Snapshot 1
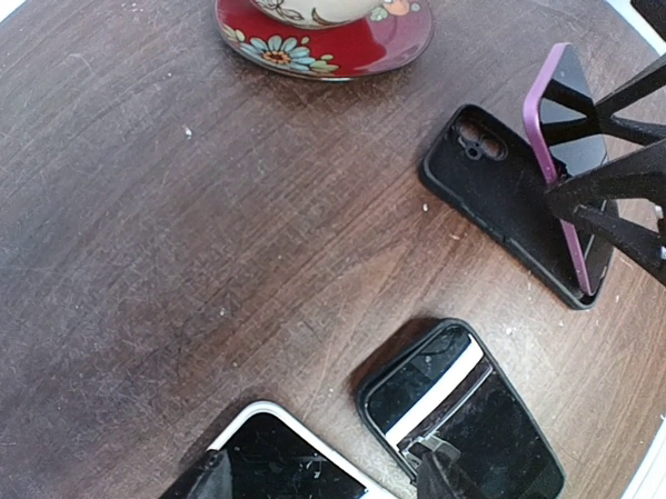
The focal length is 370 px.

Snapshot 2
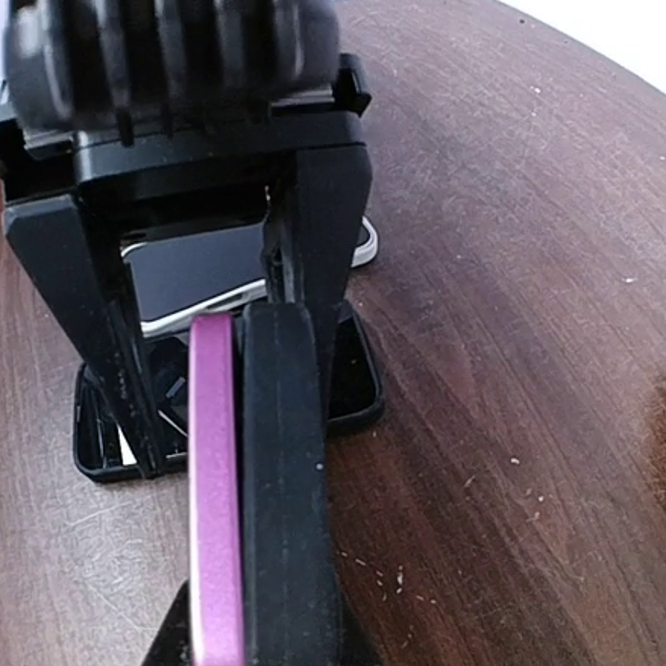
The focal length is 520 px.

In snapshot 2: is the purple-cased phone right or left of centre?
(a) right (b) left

(b) left

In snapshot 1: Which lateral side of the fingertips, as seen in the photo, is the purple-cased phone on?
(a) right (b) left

(a) right

